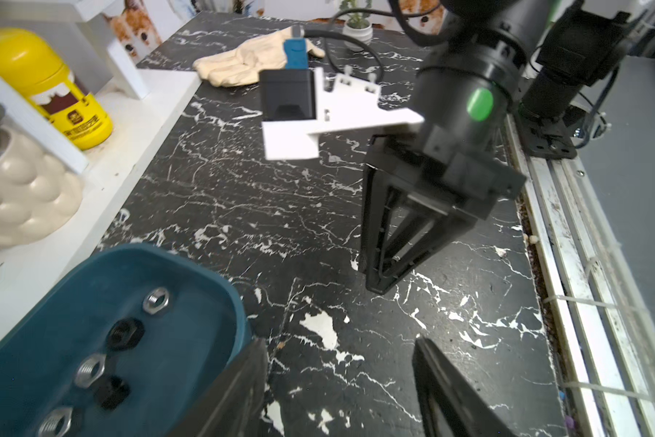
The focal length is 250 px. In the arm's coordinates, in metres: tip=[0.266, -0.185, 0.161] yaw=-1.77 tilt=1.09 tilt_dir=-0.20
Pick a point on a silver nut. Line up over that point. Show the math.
Silver nut: pixel (156, 301)
Spot straight below the gripper: (341, 378)
Gap right in the picture ≈ -0.190 m
Gap up in the picture ≈ 0.063 m
Picture right, in the arm's axes = (cos(yaw), sin(yaw)) = (cos(-1.77), sin(-1.77)) = (-0.198, -0.980)
Picture up, in the arm's axes = (-sin(yaw), cos(yaw)) = (0.980, -0.198)
Move = gap right × picture right + gap up × picture up = -0.190 × (-0.198, -0.980) + 0.063 × (0.980, -0.198) = (0.099, 0.174) m
Goal = tip + move = (0.266, -0.185) + (0.099, 0.174) = (0.365, -0.011) m
Length of the move = √(0.099² + 0.174²) = 0.200 m
Lined up before moving (within 0.02 m)? 0.200 ≥ 0.02, so no
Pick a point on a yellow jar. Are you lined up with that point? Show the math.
Yellow jar: pixel (66, 102)
Spot straight below the gripper: (341, 378)
Gap right in the picture ≈ -0.341 m
Gap up in the picture ≈ 0.264 m
Picture right, in the arm's axes = (cos(yaw), sin(yaw)) = (cos(-1.77), sin(-1.77)) = (-0.198, -0.980)
Picture up, in the arm's axes = (-sin(yaw), cos(yaw)) = (0.980, -0.198)
Move = gap right × picture right + gap up × picture up = -0.341 × (-0.198, -0.980) + 0.264 × (0.980, -0.198) = (0.326, 0.282) m
Goal = tip + move = (0.266, -0.185) + (0.326, 0.282) = (0.592, 0.097) m
Length of the move = √(0.326² + 0.282²) = 0.431 m
Lined up (within 0.02 m)? 0.431 ≥ 0.02, so no
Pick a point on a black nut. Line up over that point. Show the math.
Black nut: pixel (127, 331)
Spot straight below the gripper: (341, 378)
Gap right in the picture ≈ -0.205 m
Gap up in the picture ≈ 0.035 m
Picture right, in the arm's axes = (cos(yaw), sin(yaw)) = (cos(-1.77), sin(-1.77)) = (-0.198, -0.980)
Picture up, in the arm's axes = (-sin(yaw), cos(yaw)) = (0.980, -0.198)
Move = gap right × picture right + gap up × picture up = -0.205 × (-0.198, -0.980) + 0.035 × (0.980, -0.198) = (0.075, 0.194) m
Goal = tip + move = (0.266, -0.185) + (0.075, 0.194) = (0.341, 0.009) m
Length of the move = √(0.075² + 0.194²) = 0.208 m
Lined up before moving (within 0.02 m)? 0.208 ≥ 0.02, so no
